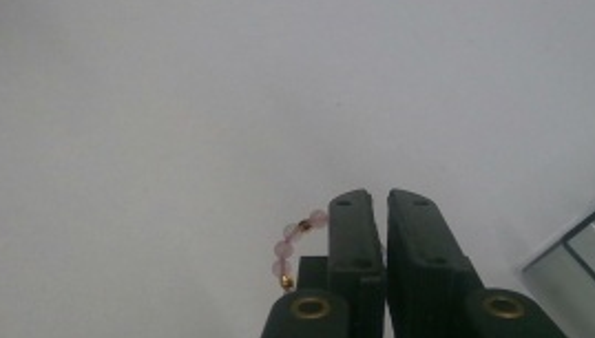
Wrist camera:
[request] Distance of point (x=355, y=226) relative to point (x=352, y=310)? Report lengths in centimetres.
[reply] 1.9 cm
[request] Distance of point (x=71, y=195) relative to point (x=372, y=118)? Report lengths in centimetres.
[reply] 13.1 cm
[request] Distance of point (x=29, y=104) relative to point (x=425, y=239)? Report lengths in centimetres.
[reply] 20.0 cm
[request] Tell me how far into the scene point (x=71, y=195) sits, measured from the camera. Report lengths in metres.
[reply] 0.197 m
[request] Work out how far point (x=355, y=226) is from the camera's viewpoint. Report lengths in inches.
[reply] 3.5 in
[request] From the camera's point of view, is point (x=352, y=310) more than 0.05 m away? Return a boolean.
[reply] true
